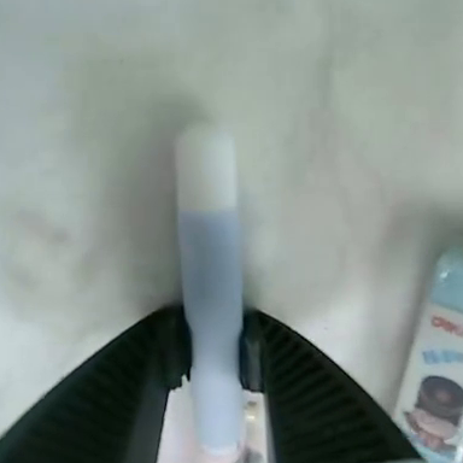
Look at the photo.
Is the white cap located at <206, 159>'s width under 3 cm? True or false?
True.
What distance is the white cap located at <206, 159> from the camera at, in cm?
12.1 cm.
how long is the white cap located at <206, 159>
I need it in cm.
1.9 cm.
